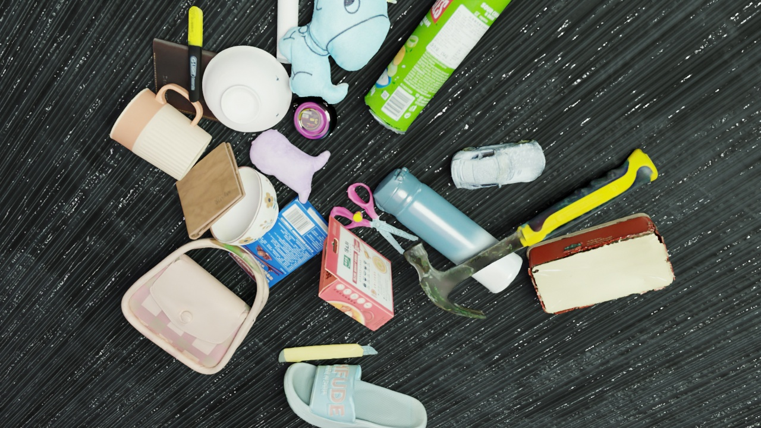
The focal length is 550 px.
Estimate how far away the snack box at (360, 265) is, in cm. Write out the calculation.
Endpoints: (331, 214), (375, 330)
Real size ≈ 17.2 cm
Size in pixels = √((375 - 331)² + (330 - 214)²) = 124 px
Depth = focal length × real size / size in pixels = 550 × 17.2 / 124 = 76.3 cm
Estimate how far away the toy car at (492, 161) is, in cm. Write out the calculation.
Endpoints: (450, 171), (545, 158)
Real size ≈ 12.5 cm
Size in pixels = √((545 - 450)² + (171 - 158)²) = 96 px
Depth = focal length × real size / size in pixels = 550 × 12.5 / 96 = 71.6 cm
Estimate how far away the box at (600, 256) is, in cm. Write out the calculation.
Endpoints: (533, 285), (666, 246)
Real size ≈ 18.3 cm
Size in pixels = √((666 - 533)² + (285 - 246)²) = 139 px
Depth = focal length × real size / size in pixels = 550 × 18.3 / 139 = 72.4 cm
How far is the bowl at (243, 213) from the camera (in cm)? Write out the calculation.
Endpoints: (261, 173), (228, 244)
Real size ≈ 11.3 cm
Size in pixels = √((261 - 228)² + (244 - 173)²) = 78 px
Depth = focal length × real size / size in pixels = 550 × 11.3 / 78 = 79.7 cm
